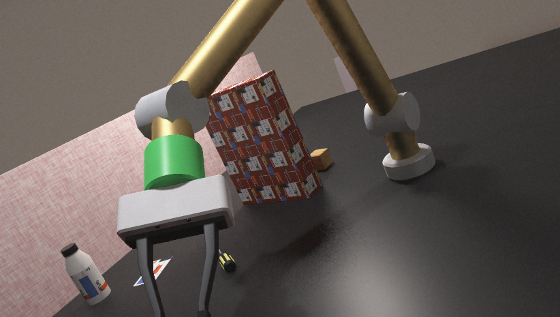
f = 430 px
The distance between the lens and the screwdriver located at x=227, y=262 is 725 millimetres.
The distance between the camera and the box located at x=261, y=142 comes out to 886 millimetres.
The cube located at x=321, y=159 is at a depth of 1001 millimetres.
